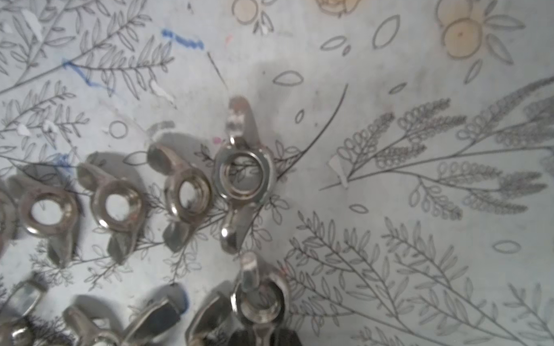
- Depth estimate for the spot at pixel (429, 323), please. Report lengths in m. Return JSON.
- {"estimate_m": 0.093}
- Depth estimate for the wing nut @ (260, 305), please. Report lengths in m. Return JSON.
- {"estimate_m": 0.092}
- Depth estimate for the spot at pixel (170, 327), please. Report lengths in m. Return JSON.
- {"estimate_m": 0.091}
